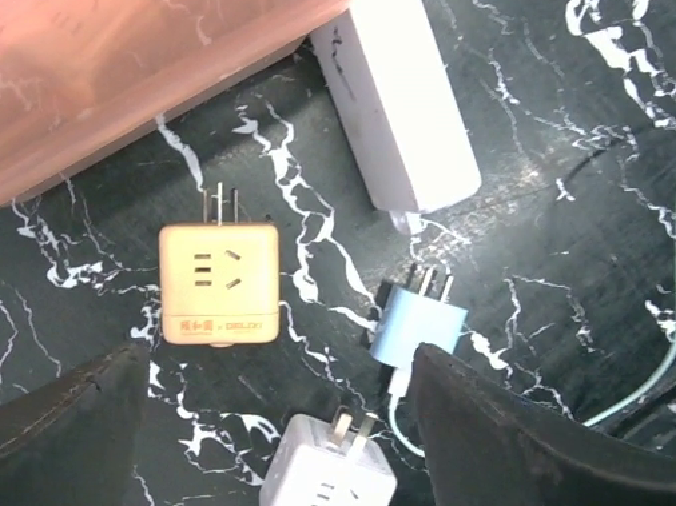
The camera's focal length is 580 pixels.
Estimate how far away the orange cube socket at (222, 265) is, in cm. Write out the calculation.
True size ~ 5.6 cm
Endpoints: (159, 265), (278, 265)
Size in pixels = 278 - 159 = 119 px
Depth = focal length * true size / size in pixels = 580 * 5.6 / 119 = 27.3 cm
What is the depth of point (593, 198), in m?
0.338
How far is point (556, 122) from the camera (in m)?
0.330
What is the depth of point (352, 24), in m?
0.241
